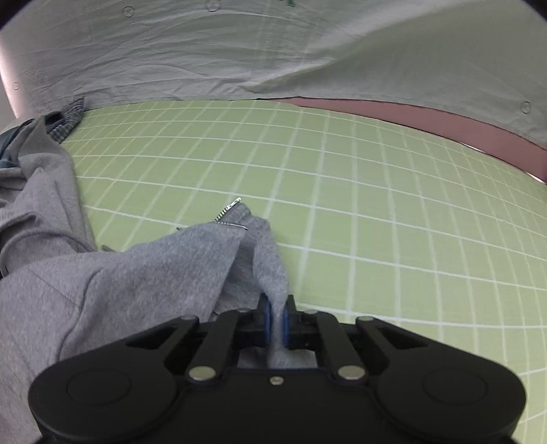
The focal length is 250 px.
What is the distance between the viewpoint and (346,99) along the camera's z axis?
0.352 metres

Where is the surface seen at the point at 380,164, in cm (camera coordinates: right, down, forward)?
(13.5, -9.8, 31.2)

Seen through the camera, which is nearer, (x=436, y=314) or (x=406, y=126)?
(x=436, y=314)

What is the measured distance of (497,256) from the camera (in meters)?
0.227

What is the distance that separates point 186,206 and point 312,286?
0.155 metres

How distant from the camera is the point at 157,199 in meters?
0.263

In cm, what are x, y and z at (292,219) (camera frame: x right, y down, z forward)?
(1.2, -1.8, 25.0)

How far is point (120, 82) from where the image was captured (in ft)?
1.247

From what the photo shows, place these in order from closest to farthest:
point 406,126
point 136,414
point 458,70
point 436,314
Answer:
1. point 136,414
2. point 436,314
3. point 458,70
4. point 406,126

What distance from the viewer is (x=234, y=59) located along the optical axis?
33.1cm

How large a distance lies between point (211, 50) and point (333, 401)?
0.458 meters

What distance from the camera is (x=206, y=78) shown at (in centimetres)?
36.4

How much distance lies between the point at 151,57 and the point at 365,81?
384 millimetres

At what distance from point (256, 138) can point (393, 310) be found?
0.277 metres

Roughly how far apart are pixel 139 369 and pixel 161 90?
0.494 meters

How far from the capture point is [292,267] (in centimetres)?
21.7

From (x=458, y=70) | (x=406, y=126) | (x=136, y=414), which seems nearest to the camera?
(x=136, y=414)

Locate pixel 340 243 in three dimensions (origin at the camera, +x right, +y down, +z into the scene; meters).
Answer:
(0.057, 0.005, 0.233)

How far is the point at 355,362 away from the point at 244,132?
0.351m

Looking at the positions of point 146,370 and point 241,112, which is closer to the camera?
point 146,370

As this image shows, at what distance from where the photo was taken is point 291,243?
0.760ft

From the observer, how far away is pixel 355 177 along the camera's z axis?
293 millimetres

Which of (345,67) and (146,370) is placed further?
(345,67)
